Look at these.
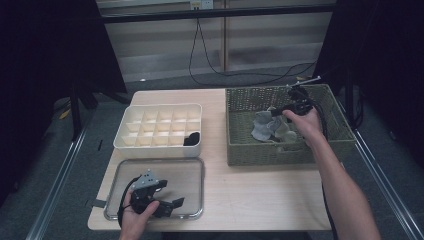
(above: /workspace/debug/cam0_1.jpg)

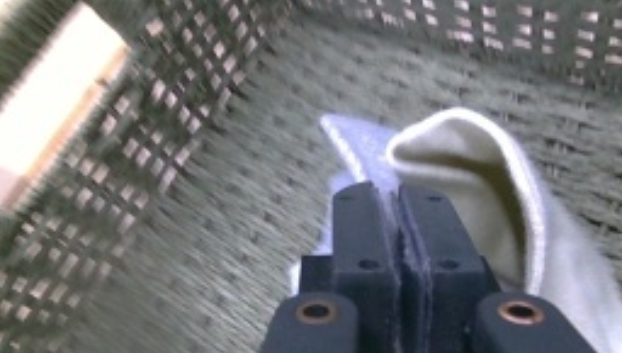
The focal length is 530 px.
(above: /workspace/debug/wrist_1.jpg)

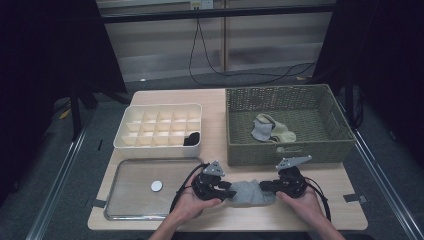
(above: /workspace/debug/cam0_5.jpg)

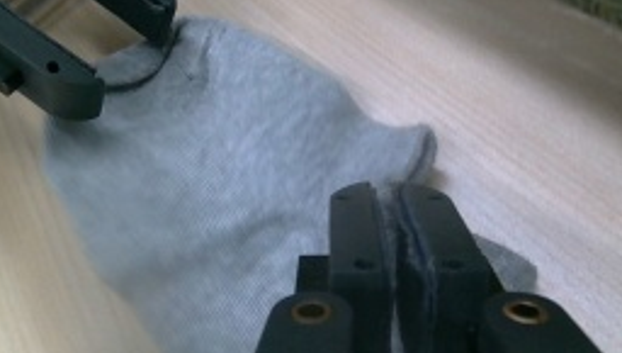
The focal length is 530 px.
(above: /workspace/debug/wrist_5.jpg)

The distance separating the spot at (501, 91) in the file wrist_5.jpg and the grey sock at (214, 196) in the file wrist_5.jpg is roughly eight centimetres.
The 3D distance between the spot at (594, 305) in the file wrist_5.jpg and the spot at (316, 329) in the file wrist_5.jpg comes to seven centimetres.
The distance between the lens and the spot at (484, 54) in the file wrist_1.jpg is twenty-four centimetres.
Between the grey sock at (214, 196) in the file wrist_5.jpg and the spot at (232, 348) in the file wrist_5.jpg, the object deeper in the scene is the grey sock at (214, 196) in the file wrist_5.jpg.
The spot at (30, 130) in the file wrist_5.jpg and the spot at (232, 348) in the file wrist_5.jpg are thirteen centimetres apart.
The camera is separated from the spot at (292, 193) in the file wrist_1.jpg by twenty-four centimetres.
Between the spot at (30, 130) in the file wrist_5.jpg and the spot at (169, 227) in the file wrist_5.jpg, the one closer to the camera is the spot at (169, 227) in the file wrist_5.jpg.
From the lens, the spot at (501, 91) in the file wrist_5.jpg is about thirteen centimetres away.
